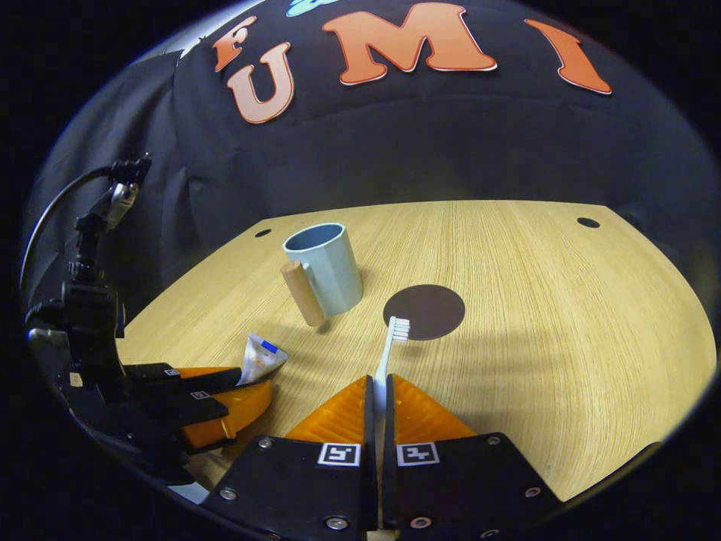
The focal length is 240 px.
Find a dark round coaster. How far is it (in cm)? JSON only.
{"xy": [429, 304], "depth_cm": 26.6}
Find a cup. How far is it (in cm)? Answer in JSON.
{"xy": [317, 247], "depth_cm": 23.8}
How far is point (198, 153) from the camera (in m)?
0.60
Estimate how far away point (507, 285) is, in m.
0.26
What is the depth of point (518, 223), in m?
0.39
